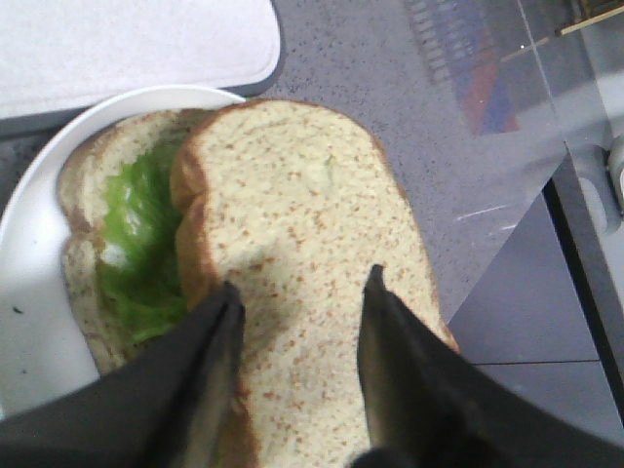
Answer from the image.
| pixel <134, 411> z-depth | 0.06 m |
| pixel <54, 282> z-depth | 0.16 m |
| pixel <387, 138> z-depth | 0.36 m |
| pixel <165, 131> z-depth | 0.18 m |
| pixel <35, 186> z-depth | 0.15 m |
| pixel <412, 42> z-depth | 0.44 m |
